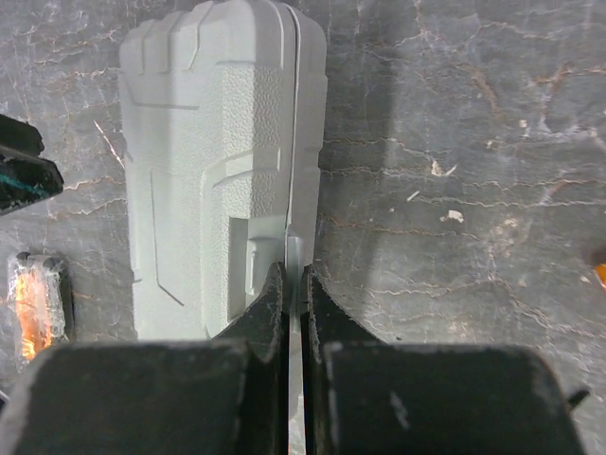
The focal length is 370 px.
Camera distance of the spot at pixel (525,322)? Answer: 18.6 cm
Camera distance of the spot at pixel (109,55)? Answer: 25.3 cm
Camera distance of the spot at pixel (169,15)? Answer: 16.1 cm
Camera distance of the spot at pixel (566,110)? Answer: 16.1 cm
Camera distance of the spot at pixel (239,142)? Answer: 13.4 cm
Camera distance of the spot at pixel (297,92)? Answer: 13.7 cm
